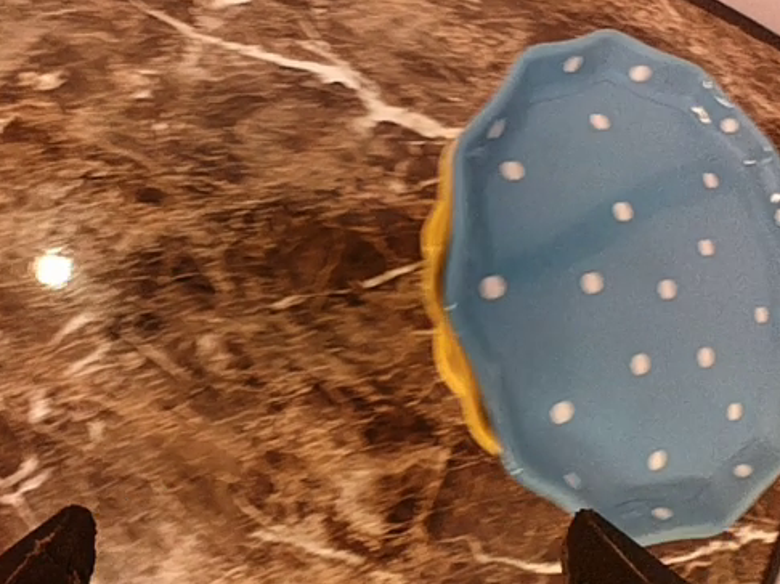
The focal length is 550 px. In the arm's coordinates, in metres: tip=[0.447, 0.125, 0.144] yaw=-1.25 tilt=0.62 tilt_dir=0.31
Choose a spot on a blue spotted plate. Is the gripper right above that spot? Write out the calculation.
Blue spotted plate: at (634, 286)
Spot straight below the gripper: (328, 449)
Error right in the image ≈ 0.113 m
Error up in the image ≈ 0.061 m
Image right, in the arm's axes = (cos(yaw), sin(yaw)) = (cos(-1.25), sin(-1.25)) = (0.315, -0.949)
Image up, in the arm's axes = (-sin(yaw), cos(yaw)) = (0.949, 0.315)
Move = error right * image right + error up * image up = 0.113 * (0.315, -0.949) + 0.061 * (0.949, 0.315) = (0.093, -0.088) m
Target = tip + move = (0.447, 0.125) + (0.093, -0.088) = (0.540, 0.037) m
Distance to move = sqrt(0.093^2 + (-0.088)^2) = 0.128 m
Lined up (within 0.02 m)? 0.128 >= 0.02, so no
